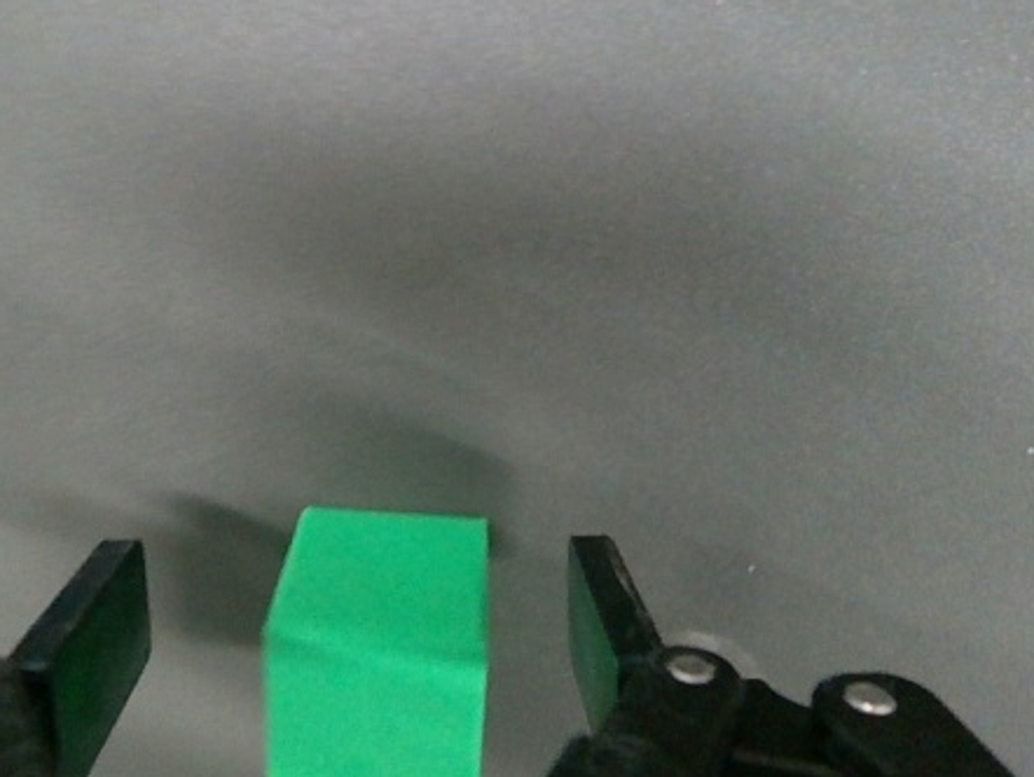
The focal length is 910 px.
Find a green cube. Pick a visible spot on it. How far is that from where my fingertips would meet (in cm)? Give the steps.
Where the fingertips would meet: pixel (359, 612), depth: about 16.4 cm
Green cube: pixel (380, 654), depth: about 13.3 cm
Forward = object depth - fingertip depth = 13.3 - 16.4 = -3.1 cm
Right of the fingertips: about 0.5 cm
Down from the fingertips: about -0.6 cm
Distance = sqrt(forward^2 + right^2 + down^2) = sqrt((-3.1)^2 + 0.5^2 + (-0.6)^2) = 3.2 cm
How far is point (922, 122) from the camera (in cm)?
13.9
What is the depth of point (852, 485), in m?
0.158
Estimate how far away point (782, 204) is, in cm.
14.4
